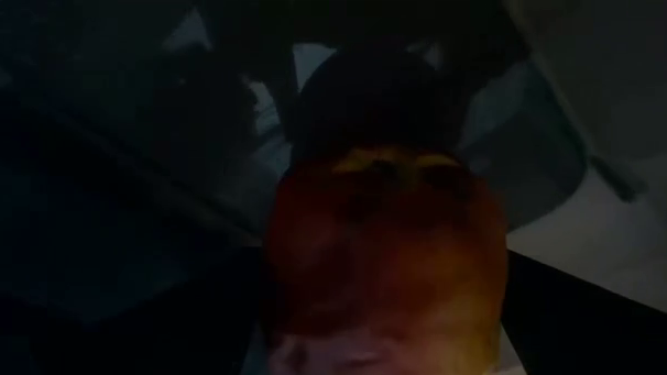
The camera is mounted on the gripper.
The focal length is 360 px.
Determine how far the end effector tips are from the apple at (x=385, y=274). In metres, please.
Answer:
about 0.035 metres
